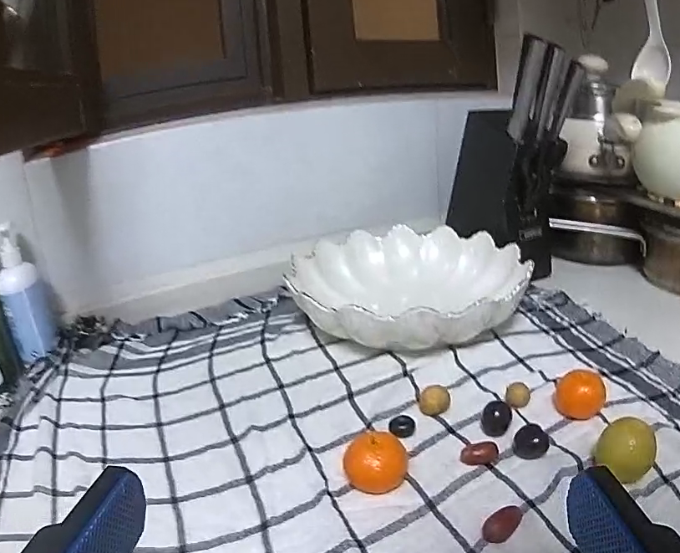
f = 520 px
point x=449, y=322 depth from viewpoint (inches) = 18
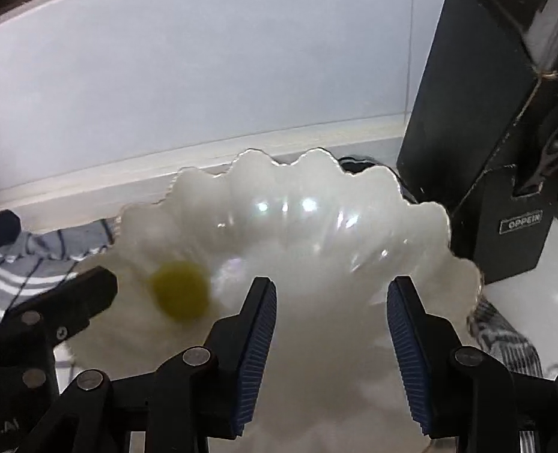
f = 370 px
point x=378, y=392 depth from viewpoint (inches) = 9
